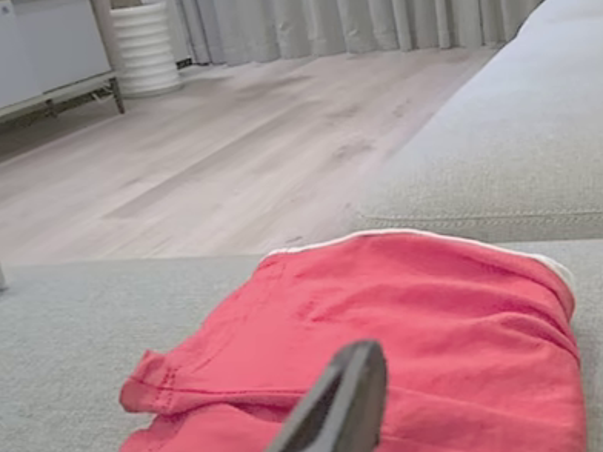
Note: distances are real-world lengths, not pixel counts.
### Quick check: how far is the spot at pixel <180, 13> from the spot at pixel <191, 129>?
5.3 ft

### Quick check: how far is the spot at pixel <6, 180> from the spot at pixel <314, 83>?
4.2 ft

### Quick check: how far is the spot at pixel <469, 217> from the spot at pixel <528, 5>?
10.6 ft

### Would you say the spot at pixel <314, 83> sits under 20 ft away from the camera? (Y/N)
Y

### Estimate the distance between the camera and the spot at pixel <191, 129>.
9.4 ft

